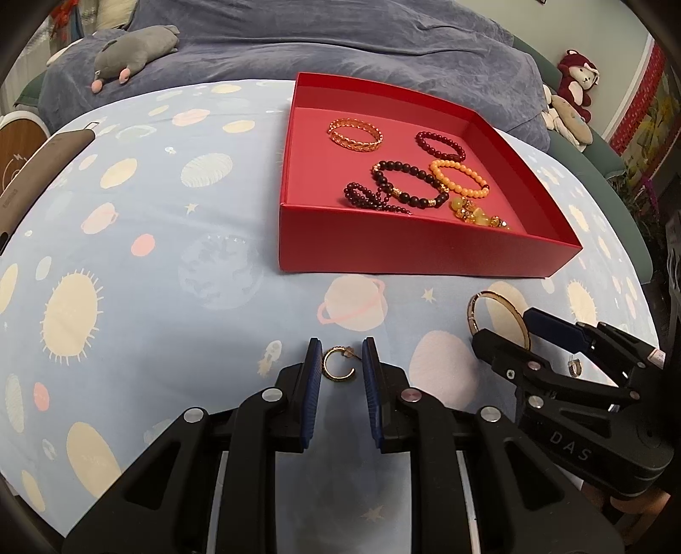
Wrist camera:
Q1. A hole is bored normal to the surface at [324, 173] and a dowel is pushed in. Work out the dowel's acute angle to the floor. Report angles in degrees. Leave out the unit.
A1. 88

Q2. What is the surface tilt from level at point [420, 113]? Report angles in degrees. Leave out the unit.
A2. 85

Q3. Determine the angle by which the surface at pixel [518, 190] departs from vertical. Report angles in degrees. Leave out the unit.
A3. 2

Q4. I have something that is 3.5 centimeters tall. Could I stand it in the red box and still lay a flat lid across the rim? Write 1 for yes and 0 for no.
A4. 1

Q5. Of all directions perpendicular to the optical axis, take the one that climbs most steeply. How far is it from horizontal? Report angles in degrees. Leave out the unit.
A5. 33

